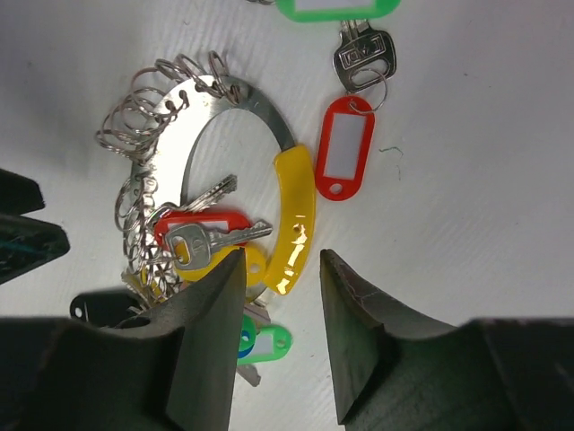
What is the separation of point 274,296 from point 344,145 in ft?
0.313

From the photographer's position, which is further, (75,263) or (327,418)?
(327,418)

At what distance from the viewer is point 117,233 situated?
19.3 cm

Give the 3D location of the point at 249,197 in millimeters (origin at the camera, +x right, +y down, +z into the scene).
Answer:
(-19, -10, 176)

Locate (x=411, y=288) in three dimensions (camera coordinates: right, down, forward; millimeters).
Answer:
(68, 40, 192)

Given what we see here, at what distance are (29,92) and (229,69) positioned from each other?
0.097m

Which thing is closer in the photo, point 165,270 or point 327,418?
point 165,270

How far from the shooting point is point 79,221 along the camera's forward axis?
192 millimetres

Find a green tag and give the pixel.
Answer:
(336, 8)

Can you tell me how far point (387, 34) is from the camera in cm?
13.9

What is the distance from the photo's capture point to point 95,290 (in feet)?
0.698

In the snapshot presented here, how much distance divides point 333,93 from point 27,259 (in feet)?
0.454

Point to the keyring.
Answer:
(254, 100)

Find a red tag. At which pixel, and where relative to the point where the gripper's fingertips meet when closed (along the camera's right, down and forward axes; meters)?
(343, 153), offset (0.028, -0.046, 0.012)

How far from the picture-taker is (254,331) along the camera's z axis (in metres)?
0.198

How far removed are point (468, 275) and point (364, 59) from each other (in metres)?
0.122

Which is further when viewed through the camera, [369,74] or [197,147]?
[197,147]

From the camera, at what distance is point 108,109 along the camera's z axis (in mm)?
163

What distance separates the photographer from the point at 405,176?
164 mm

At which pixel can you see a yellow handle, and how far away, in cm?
(296, 214), 17.4 cm

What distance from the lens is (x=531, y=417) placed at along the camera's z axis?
29 millimetres
